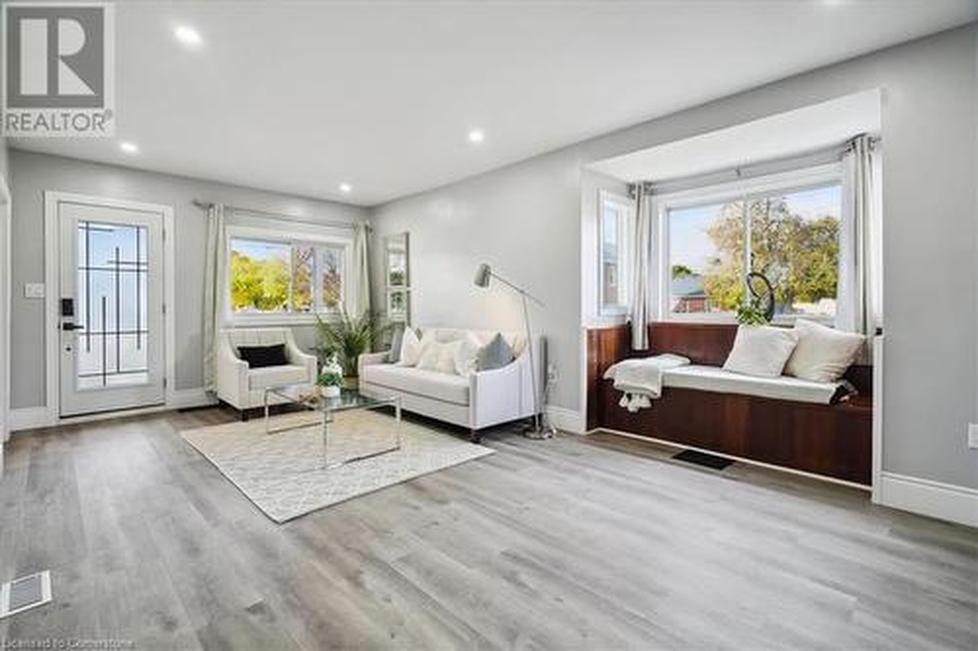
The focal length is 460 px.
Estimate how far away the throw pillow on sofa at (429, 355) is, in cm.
506.6
